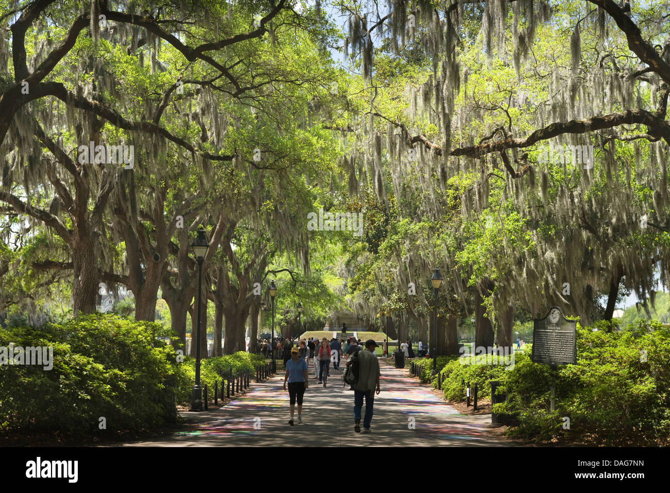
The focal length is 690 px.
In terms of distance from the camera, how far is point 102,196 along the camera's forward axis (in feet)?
65.4

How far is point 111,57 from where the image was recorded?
19.1 m

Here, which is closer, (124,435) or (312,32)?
(124,435)

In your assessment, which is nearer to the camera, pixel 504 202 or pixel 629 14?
pixel 629 14

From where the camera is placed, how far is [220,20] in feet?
53.5

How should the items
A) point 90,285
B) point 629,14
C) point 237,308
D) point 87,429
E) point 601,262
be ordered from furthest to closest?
point 237,308 → point 601,262 → point 90,285 → point 629,14 → point 87,429

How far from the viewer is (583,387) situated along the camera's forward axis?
487 inches

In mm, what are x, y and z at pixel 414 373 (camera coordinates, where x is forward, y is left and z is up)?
(34000, -3918, -6226)

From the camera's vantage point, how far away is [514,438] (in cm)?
1285

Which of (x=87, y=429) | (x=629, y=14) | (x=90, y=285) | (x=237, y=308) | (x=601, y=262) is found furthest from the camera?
(x=237, y=308)

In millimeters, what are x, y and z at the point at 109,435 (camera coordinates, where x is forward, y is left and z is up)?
(11852, 3868, -3240)

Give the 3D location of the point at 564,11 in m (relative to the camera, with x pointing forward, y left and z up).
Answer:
(20.67, -6.87, 7.02)

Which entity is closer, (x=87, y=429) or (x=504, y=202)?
(x=87, y=429)

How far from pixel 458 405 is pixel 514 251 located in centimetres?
591

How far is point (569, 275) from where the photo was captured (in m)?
22.3

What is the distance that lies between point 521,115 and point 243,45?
30.0 ft

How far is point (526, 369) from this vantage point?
1348 cm

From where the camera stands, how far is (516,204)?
22.2 m

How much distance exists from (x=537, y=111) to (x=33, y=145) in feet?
46.7

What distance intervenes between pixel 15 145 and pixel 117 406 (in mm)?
9513

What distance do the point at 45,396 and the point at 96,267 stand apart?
9.25 m

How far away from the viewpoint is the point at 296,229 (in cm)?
2591

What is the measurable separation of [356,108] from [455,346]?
57.1 ft
